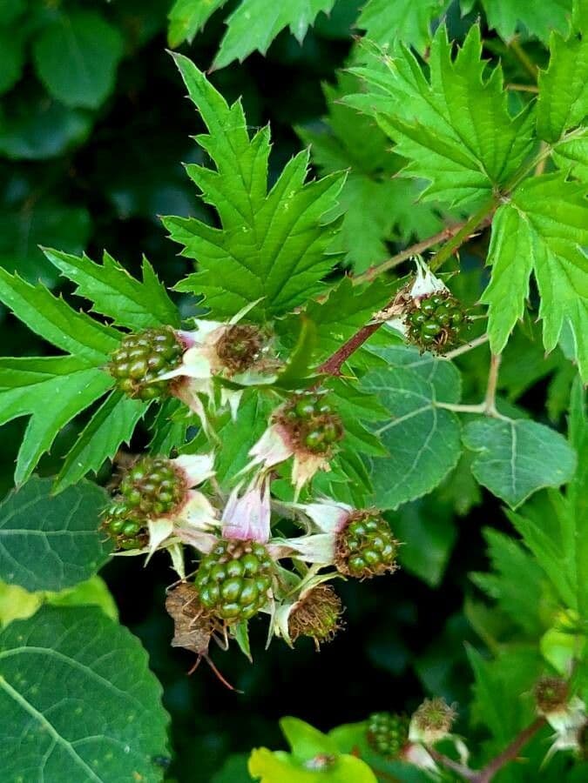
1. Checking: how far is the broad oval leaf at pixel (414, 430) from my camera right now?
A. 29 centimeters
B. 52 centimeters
A
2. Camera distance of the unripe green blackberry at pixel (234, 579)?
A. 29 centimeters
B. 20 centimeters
B
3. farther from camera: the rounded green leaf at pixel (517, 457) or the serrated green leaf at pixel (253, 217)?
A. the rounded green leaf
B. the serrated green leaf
A
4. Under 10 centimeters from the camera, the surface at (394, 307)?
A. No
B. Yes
A
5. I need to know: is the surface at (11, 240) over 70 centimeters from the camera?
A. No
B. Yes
A
